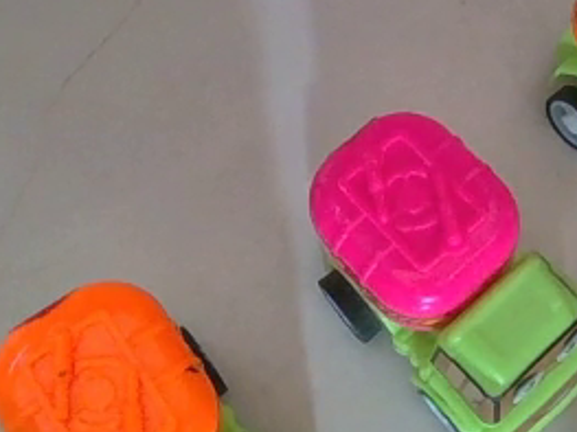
To drag the pink toy toward the middle of the image, which side of it do you hold, right or left?

Left

If this photo were printed and then turned round through a full circle, which side would the pink toy be on, left or right?

Right

